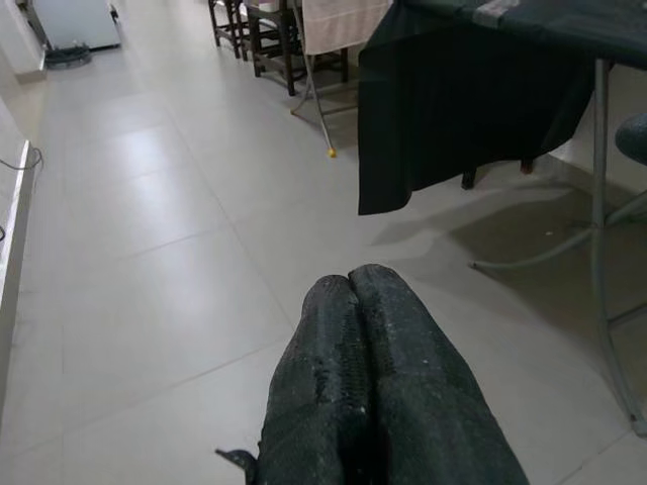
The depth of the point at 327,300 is 8 cm.
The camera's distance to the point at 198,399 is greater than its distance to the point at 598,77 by 26 cm.
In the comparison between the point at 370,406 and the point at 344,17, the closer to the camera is the point at 370,406.
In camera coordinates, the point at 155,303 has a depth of 111 cm.
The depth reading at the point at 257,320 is 105 cm.
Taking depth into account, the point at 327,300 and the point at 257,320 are 101 cm apart.
